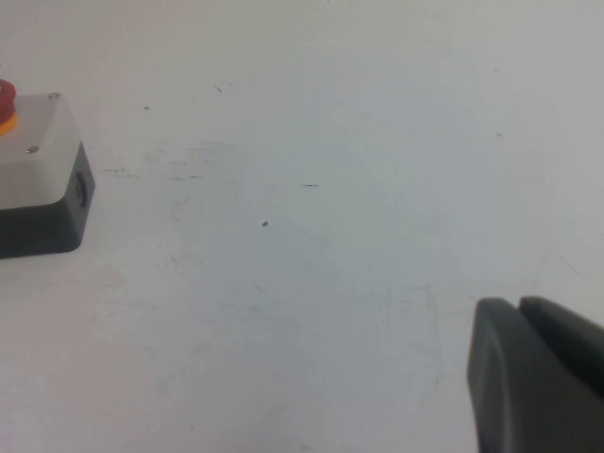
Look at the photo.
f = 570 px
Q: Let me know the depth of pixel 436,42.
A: roughly 470 mm
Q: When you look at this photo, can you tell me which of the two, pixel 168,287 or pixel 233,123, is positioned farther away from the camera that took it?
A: pixel 233,123
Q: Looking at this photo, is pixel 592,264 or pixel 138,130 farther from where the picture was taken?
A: pixel 138,130
